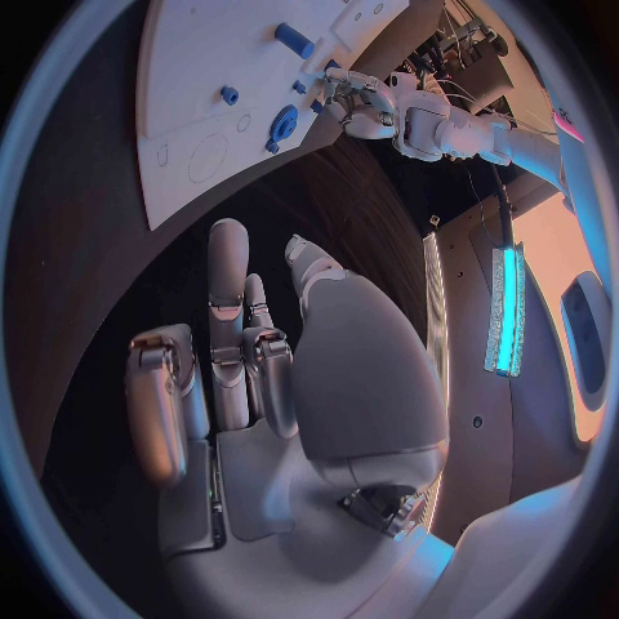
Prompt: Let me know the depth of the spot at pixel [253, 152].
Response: ~256mm

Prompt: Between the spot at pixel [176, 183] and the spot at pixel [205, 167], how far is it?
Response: ~47mm

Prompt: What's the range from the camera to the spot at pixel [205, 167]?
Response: ~184mm

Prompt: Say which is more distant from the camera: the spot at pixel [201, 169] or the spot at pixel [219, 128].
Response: the spot at pixel [201, 169]

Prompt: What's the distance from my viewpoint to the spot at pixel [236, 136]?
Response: ~188mm

